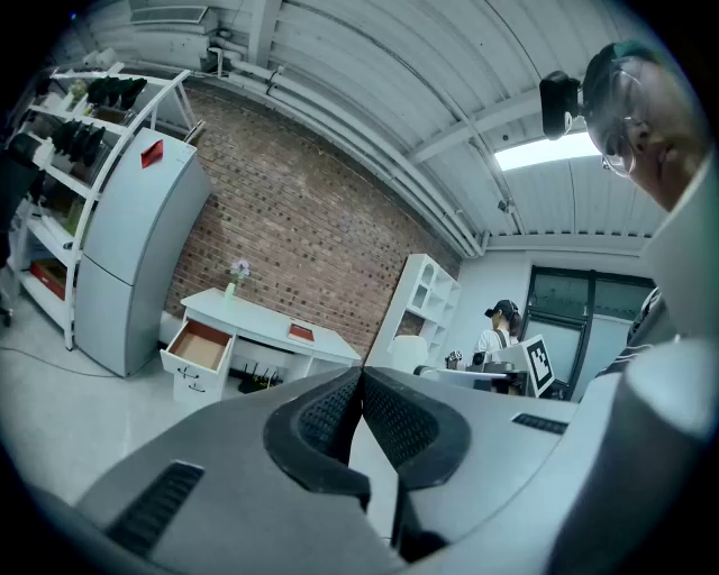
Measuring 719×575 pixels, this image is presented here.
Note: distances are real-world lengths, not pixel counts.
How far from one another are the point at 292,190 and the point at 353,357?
168.5 cm

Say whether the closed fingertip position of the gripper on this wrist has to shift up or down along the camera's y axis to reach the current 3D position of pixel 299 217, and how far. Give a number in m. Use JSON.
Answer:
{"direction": "up", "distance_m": 0.752}

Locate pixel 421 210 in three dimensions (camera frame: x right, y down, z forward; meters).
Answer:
(0.944, -1.160, 2.397)

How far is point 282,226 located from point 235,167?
76.5 cm

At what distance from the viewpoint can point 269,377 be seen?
1538 millimetres

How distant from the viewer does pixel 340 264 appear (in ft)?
6.18

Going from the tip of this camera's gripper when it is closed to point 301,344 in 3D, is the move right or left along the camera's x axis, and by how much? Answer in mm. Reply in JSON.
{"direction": "left", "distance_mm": 408}

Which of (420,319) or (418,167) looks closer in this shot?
(418,167)

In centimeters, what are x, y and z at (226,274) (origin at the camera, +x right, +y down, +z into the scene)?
(-122.3, -10.8, 133.0)

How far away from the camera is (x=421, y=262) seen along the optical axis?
205.7 cm

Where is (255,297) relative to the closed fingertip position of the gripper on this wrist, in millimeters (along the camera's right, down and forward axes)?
(-1007, 49, 1375)

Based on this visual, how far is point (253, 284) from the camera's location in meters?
1.47

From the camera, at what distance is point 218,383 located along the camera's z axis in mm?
717

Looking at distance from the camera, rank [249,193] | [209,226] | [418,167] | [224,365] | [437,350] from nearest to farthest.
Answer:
[224,365] → [209,226] → [249,193] → [418,167] → [437,350]

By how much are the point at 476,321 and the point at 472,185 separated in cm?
204.8

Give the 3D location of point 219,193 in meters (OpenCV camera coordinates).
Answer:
(-1.294, -0.857, 1.196)

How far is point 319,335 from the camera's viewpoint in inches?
59.96

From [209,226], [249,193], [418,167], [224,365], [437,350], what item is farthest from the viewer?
[437,350]

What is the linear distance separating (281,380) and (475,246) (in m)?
3.32

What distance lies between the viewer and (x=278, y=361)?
1.53m

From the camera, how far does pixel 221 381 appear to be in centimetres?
84.8

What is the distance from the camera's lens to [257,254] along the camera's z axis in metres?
1.45

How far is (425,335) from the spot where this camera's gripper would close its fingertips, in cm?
269.7

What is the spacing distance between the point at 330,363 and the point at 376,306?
0.99 m

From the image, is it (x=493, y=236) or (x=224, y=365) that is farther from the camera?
(x=493, y=236)

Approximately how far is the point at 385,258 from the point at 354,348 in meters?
1.23

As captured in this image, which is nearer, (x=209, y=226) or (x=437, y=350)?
(x=209, y=226)
